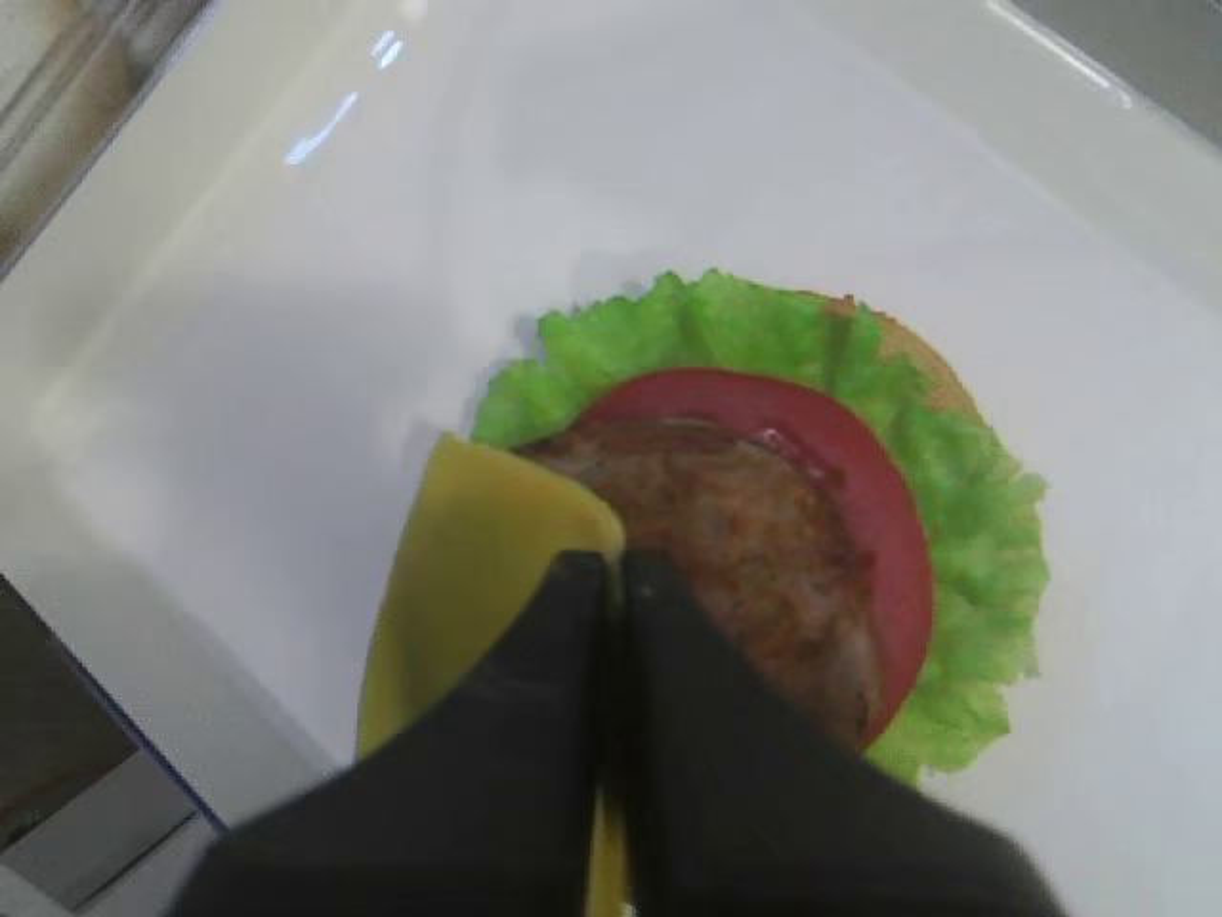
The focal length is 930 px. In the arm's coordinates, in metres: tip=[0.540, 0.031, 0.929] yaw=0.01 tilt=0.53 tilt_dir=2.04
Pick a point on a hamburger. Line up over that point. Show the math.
Hamburger: pixel (766, 514)
Going straight down, the gripper lands at: (708, 578)
Error right in the image: about 0.016 m
Error up in the image: about 0.015 m
Image right, in the arm's axes = (cos(yaw), sin(yaw)) = (cos(0.01), sin(0.01)) = (1.000, 0.010)
Image up, in the arm's axes = (-sin(yaw), cos(yaw)) = (-0.010, 1.000)
Move = error right * image right + error up * image up = 0.016 * (1.000, 0.010) + 0.015 * (-0.010, 1.000) = (0.016, 0.015) m
Goal = tip + move = (0.540, 0.031) + (0.016, 0.015) = (0.556, 0.046) m
Distance to move = sqrt(0.016^2 + 0.015^2) = 0.022 m
Lined up before the move (within 0.02 m)? 0.022 >= 0.02, so no
